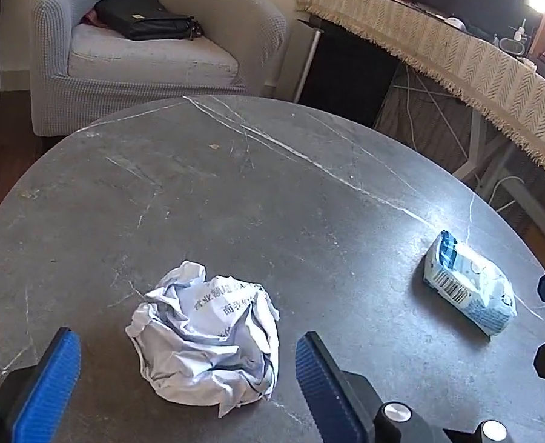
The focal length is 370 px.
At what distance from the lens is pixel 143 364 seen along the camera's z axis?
0.372 feet

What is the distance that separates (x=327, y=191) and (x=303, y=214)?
0.139 ft

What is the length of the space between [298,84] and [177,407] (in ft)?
5.112

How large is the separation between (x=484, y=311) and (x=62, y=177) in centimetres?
27.7

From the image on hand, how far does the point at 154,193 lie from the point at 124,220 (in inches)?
1.20

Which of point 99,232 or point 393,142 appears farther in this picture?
point 393,142

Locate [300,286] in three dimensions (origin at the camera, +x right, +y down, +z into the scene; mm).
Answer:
(15, 33, 192)

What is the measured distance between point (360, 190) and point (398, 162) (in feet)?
0.348

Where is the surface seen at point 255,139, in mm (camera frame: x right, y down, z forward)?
(-12, -68, 303)

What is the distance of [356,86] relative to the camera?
5.219ft

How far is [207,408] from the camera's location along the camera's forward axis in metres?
0.126

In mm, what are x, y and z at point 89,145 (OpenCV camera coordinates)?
(-121, -53, 226)

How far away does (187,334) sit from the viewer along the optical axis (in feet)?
0.373

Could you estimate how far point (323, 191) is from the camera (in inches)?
10.75

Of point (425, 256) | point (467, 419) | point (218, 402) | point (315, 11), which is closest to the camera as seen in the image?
point (218, 402)

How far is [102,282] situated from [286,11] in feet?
5.574

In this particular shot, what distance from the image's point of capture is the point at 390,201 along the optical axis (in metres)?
0.300

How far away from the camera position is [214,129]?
0.295 metres

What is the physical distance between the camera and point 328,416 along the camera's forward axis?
86 millimetres

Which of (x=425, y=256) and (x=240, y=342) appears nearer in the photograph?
(x=240, y=342)

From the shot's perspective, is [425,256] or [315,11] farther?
[315,11]

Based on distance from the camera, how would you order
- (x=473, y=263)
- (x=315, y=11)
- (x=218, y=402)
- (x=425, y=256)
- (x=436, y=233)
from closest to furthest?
(x=218, y=402), (x=473, y=263), (x=425, y=256), (x=436, y=233), (x=315, y=11)

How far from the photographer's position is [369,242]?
24.5 cm
